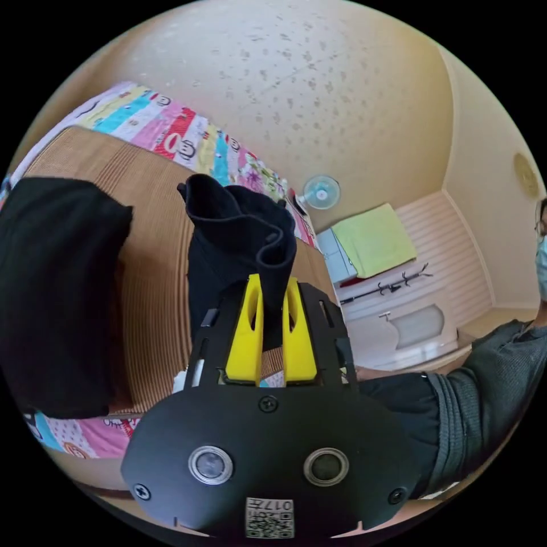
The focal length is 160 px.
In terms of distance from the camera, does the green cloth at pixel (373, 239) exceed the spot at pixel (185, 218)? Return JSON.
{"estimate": true}

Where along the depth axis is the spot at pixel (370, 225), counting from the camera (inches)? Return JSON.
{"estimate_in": 84.1}

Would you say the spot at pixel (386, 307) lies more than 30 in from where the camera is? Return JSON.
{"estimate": true}

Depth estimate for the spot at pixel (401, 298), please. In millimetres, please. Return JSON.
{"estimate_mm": 2029}

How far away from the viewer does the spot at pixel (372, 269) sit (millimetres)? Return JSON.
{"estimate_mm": 2080}

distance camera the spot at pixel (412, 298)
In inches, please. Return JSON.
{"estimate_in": 75.8}

